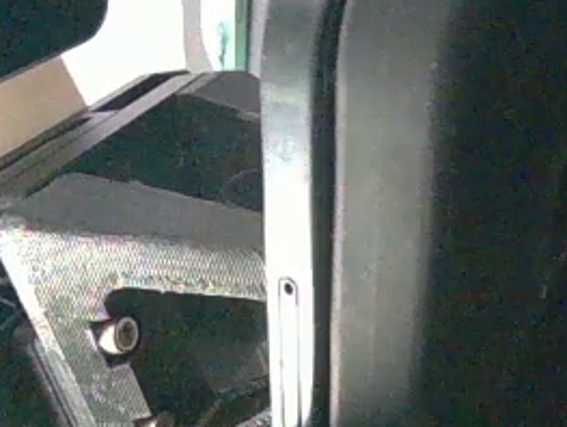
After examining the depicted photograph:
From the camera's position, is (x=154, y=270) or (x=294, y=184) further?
(x=154, y=270)

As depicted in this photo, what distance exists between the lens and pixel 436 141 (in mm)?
77

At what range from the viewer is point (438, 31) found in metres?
0.077

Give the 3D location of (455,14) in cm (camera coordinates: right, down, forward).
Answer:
(1.6, -1.8, 7.6)

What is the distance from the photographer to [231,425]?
16.2cm

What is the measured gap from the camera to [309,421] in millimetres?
95

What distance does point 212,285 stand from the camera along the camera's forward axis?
0.145 m

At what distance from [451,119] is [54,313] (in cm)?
9.5

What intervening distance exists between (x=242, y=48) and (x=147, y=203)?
0.257 m

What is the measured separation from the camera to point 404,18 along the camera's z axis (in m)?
0.079

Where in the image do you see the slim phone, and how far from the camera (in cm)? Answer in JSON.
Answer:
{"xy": [296, 225], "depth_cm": 9.2}

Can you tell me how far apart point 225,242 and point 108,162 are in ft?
0.131

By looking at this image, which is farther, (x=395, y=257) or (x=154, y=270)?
(x=154, y=270)

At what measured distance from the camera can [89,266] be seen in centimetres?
14.7

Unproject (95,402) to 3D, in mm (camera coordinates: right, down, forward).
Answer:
(-33, 34, 159)

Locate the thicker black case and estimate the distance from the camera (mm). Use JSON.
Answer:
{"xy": [488, 244], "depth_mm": 83}

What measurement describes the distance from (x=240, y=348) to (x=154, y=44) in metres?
0.503

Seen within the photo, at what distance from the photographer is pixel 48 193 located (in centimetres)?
15.4

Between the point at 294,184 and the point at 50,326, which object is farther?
the point at 50,326
